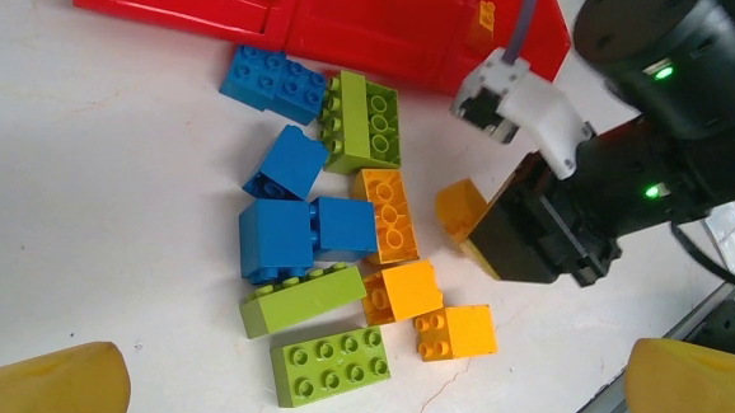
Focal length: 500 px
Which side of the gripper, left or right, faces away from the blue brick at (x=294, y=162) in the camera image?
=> right
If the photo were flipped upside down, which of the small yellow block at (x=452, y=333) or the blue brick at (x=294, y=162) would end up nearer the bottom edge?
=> the blue brick
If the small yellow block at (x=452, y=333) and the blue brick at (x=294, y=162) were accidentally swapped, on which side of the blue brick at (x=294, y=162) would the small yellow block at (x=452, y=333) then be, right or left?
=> left
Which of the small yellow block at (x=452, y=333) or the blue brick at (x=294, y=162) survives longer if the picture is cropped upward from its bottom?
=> the blue brick
